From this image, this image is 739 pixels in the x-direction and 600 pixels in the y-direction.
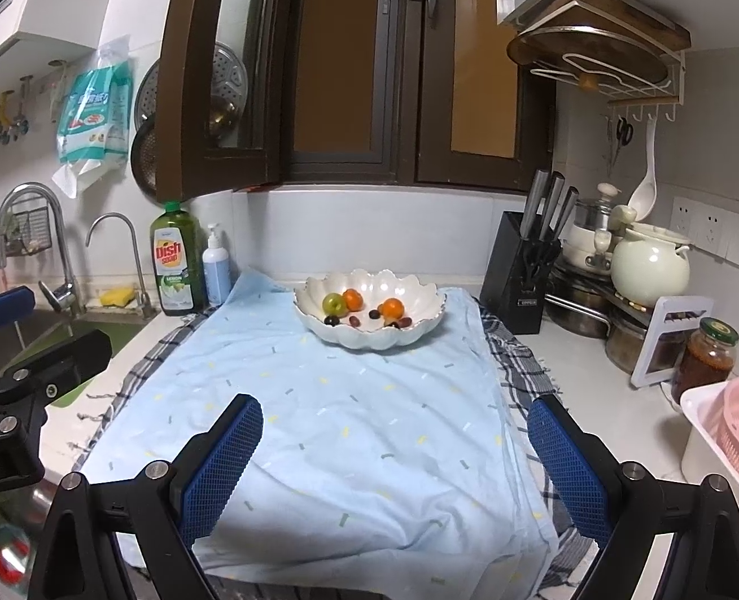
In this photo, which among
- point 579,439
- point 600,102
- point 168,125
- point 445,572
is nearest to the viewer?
point 579,439

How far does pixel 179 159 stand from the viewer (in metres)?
0.419

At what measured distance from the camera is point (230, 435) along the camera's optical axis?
3.67 inches

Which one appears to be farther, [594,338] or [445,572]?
[594,338]

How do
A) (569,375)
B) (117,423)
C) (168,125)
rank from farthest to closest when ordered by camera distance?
(569,375)
(168,125)
(117,423)

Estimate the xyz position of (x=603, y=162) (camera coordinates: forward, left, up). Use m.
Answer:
(0.631, -0.540, 0.322)

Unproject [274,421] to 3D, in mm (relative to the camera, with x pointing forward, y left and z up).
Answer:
(414, 122, -154)

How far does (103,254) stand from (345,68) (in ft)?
2.660

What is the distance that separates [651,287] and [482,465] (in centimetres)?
39.4

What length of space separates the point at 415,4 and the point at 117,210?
2.923 ft

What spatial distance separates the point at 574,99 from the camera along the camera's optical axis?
617mm

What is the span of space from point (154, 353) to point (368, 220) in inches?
20.23

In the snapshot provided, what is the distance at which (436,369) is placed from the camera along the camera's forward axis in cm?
52.5

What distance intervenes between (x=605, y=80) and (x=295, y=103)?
71.3 centimetres

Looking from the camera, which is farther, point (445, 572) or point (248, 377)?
point (248, 377)

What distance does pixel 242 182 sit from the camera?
1.952ft

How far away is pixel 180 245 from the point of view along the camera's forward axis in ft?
2.089

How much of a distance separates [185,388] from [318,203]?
1.517 ft

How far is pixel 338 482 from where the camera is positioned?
324 mm

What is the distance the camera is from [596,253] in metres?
0.584

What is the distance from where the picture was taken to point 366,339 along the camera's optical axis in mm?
535

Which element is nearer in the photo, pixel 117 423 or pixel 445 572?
pixel 445 572

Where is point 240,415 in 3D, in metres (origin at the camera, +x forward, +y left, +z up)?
(0.101, 0.041, -0.037)
